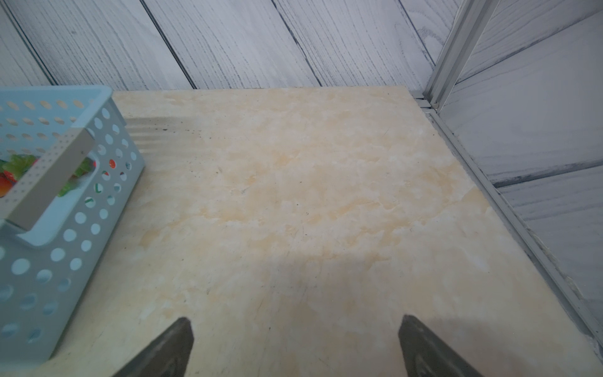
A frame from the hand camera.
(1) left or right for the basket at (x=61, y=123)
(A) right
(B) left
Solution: B
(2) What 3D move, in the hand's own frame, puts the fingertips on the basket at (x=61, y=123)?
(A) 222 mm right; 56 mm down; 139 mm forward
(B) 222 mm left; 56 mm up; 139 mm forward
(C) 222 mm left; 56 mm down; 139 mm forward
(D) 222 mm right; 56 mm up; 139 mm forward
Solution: B
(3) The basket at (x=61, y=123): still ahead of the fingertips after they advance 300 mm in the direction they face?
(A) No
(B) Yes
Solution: A
